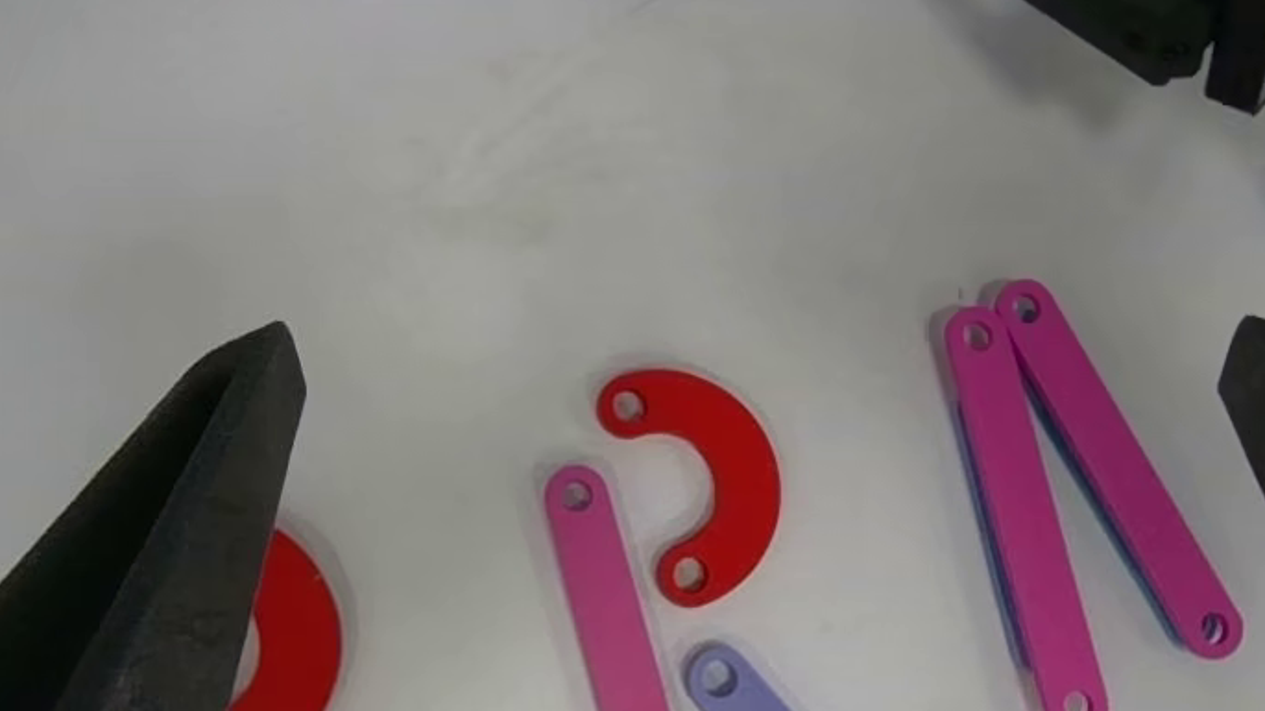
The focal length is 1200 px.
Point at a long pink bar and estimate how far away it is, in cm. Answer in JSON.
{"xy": [1121, 477], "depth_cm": 36.1}
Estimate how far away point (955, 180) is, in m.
0.38
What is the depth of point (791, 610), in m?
0.34
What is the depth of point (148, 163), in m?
0.33
